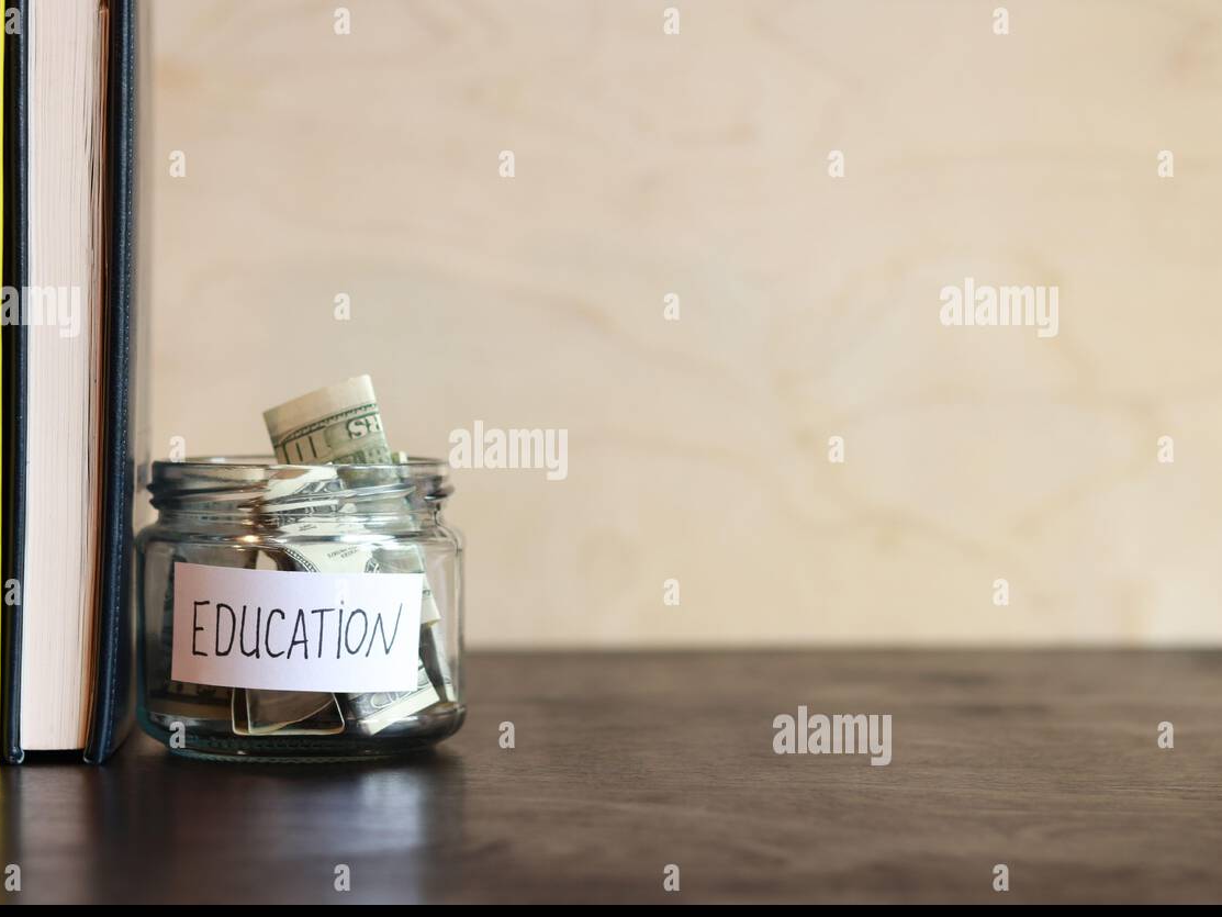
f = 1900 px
The real-world width of the money jar at (299, 610) is close to 3.3 in.
Taking its longest dimension, the glass jar base measures about 3.1 in.
The glass jar base has a depth from the camera of 18.9 in.
From one end to the other, the paper label is roughly 2.4 in.
